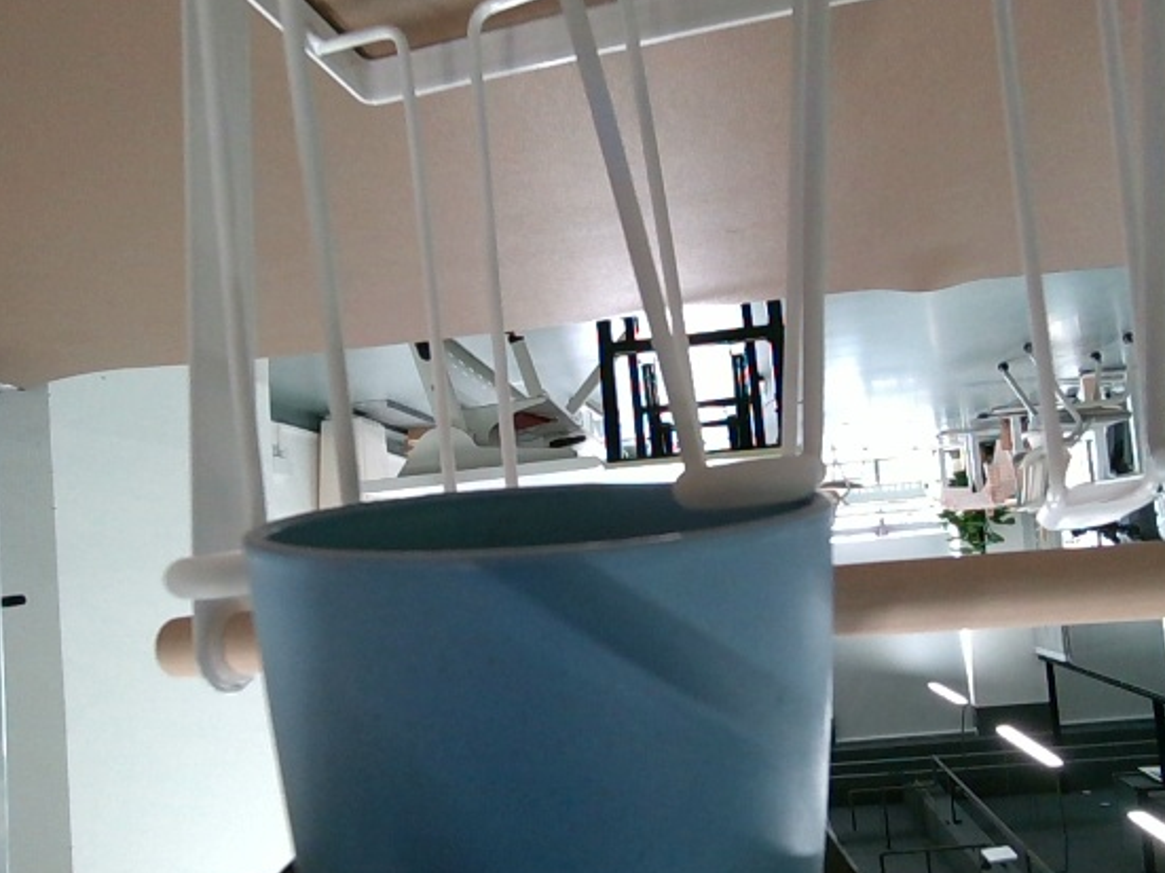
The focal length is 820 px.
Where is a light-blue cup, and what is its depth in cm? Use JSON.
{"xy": [552, 698], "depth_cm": 8.2}
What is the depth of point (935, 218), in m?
0.415
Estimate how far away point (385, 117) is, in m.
0.278
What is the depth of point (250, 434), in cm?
16.6
